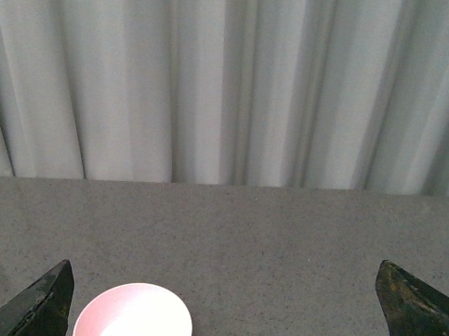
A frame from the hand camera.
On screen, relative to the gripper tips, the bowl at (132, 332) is lower.
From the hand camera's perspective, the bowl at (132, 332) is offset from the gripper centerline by 289 mm down.
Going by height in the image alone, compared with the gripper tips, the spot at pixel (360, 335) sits lower.
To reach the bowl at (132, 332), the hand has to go left.
